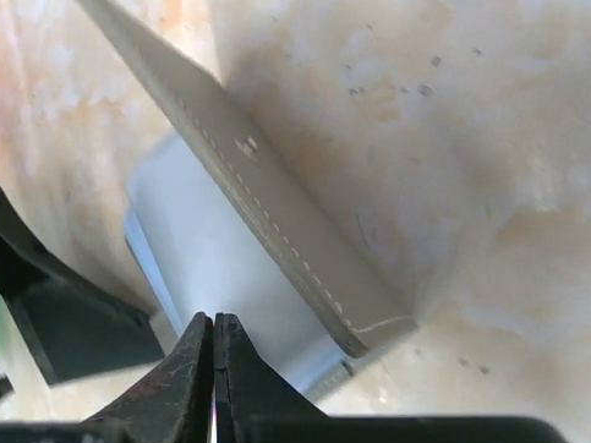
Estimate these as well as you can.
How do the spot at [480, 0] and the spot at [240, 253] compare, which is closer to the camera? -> The spot at [480, 0] is the nearer one.
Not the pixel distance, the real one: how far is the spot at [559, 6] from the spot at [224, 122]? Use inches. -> approx 3.3 in
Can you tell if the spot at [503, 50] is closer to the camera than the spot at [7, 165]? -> yep
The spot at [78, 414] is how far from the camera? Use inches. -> It's about 10.9 in away.
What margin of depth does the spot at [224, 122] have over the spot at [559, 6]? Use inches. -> Around 0.8 in, I think.
